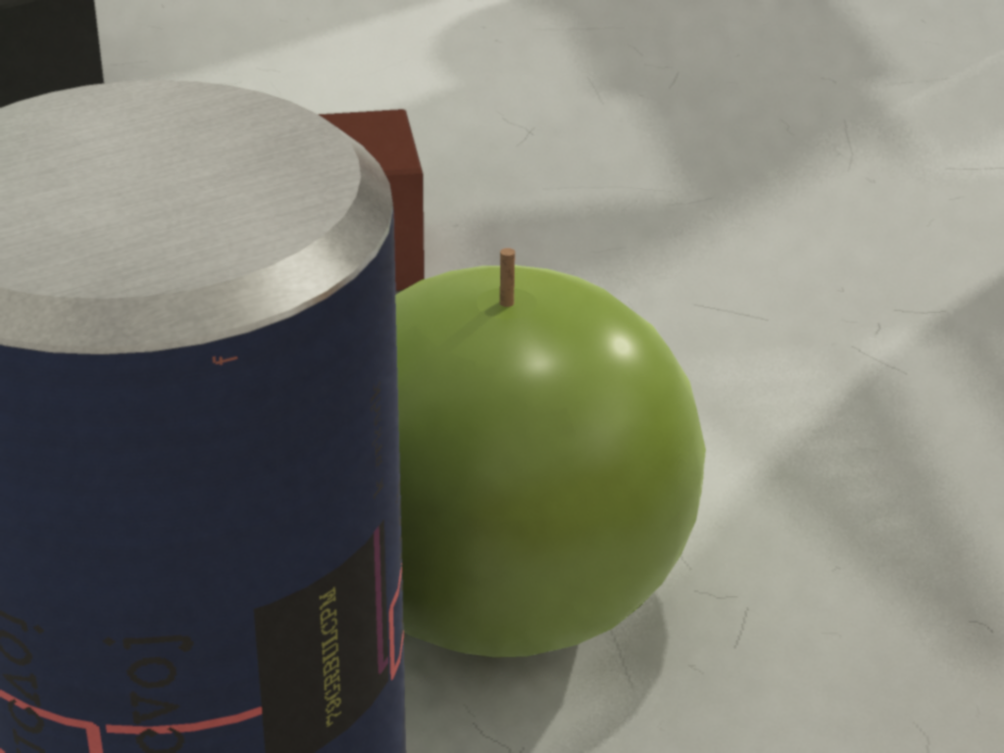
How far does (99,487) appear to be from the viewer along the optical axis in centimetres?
22.8

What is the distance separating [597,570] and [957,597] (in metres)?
0.087

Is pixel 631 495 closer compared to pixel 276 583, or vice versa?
pixel 276 583

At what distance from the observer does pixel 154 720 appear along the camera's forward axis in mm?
250

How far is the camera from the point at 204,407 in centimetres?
22.4

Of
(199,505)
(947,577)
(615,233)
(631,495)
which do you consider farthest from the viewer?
(615,233)

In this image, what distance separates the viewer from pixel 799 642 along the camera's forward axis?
351 mm

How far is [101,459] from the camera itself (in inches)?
8.88

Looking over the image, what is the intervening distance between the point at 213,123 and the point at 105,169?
18 mm

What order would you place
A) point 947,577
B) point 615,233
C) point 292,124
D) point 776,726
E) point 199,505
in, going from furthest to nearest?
point 615,233
point 947,577
point 776,726
point 292,124
point 199,505

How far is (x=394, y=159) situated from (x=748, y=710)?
16.4 centimetres

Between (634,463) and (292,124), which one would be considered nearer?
(292,124)

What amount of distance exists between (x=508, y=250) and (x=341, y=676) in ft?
0.285

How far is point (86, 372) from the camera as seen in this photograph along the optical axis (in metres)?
0.218

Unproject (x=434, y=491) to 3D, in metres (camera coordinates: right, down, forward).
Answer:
(-0.011, 0.019, 0.308)

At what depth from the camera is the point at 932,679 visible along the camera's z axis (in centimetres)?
34.3

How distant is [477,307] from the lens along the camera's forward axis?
0.321 m

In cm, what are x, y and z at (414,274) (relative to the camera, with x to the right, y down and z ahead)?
(-2.1, -2.4, 44.8)

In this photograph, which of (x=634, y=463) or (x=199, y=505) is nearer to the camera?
(x=199, y=505)

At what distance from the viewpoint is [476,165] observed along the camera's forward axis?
1.656 ft

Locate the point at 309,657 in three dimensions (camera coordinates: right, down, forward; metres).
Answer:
(-0.026, 0.038, 0.254)

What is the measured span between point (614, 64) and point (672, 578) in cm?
23.3

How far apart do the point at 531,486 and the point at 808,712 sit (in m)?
0.071
